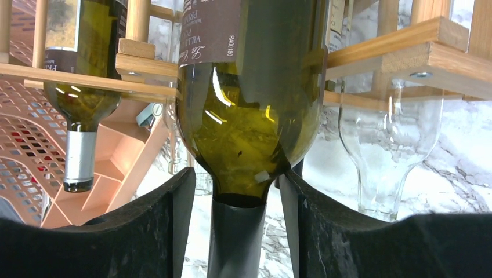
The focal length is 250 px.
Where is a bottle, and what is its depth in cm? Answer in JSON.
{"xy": [252, 62], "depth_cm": 10.4}
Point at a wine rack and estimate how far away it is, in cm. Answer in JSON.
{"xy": [434, 47], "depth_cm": 9.0}
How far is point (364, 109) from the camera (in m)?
0.200
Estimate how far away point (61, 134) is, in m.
0.423
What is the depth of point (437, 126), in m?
0.174
